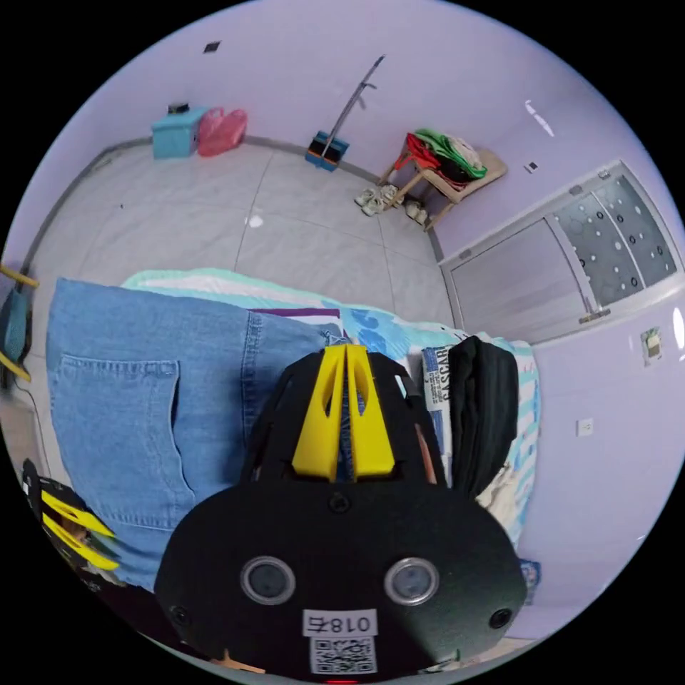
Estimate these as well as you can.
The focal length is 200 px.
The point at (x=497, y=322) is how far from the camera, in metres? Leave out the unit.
0.899
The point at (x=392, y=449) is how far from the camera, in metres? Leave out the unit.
0.065
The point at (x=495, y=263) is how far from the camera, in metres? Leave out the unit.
0.871
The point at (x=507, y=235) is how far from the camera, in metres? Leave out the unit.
0.770
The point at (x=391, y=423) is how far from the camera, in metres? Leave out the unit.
0.074
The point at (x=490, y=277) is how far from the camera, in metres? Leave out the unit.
0.911
